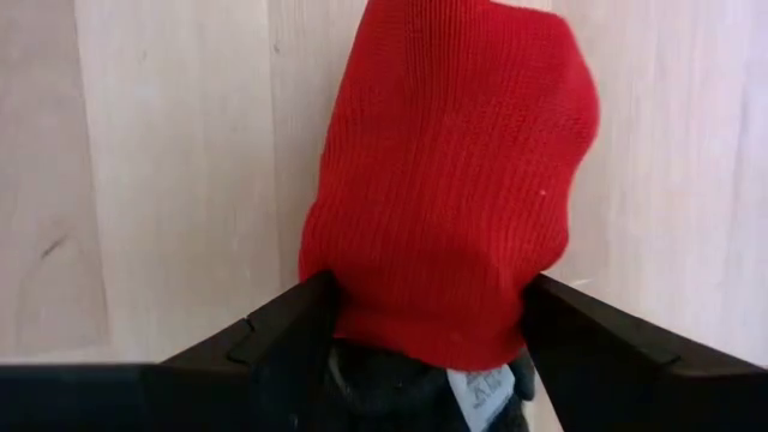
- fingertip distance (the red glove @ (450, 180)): 1.5 inches
